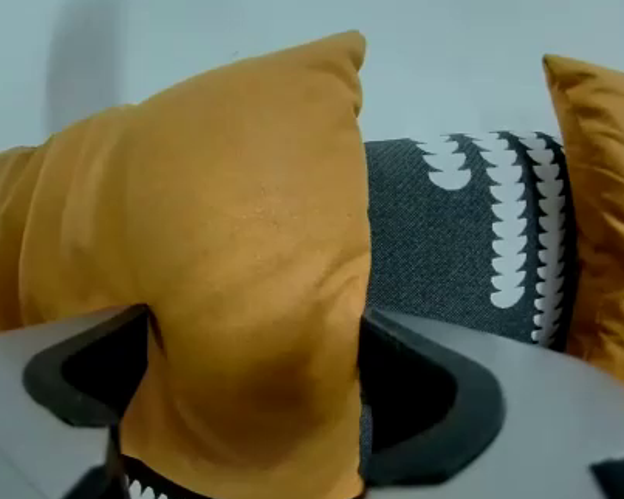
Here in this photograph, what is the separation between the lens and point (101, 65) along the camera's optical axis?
0.178m

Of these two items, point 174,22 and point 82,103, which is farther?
point 82,103

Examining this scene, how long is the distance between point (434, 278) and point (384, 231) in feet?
0.219

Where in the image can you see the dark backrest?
(482, 227)

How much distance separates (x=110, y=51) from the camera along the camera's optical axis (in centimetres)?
17.1

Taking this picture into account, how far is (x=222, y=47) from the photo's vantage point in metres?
0.191

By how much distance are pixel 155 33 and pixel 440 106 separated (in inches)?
14.24

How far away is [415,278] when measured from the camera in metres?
0.226

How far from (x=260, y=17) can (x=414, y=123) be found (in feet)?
0.689

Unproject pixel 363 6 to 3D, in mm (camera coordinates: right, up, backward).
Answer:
(75, 253, -179)

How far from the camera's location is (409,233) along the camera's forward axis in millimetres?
219

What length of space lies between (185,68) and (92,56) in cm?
17.7

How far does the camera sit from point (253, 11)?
0.174 metres

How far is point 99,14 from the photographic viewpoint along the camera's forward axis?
0.453 feet

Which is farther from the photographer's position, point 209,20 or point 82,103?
point 82,103

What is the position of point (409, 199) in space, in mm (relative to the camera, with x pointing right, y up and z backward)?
(91, 44, -216)

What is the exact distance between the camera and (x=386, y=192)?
0.712 ft
